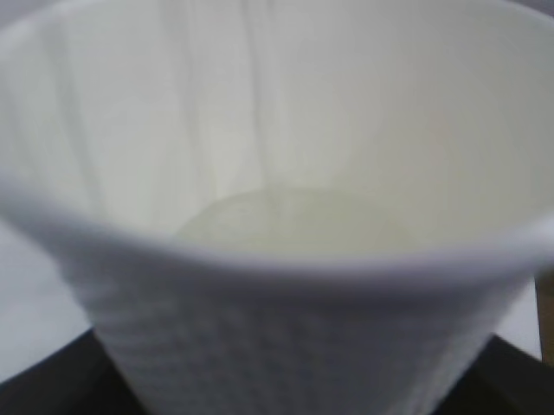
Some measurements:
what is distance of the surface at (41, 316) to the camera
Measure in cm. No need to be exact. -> It's 31 cm away.
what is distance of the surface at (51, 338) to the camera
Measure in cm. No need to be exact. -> Approximately 29 cm.
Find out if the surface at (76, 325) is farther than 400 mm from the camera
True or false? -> False.
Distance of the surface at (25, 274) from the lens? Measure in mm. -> 336 mm, roughly.
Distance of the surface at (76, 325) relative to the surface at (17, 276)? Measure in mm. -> Straight line: 76 mm.
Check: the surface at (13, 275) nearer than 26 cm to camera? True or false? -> False.
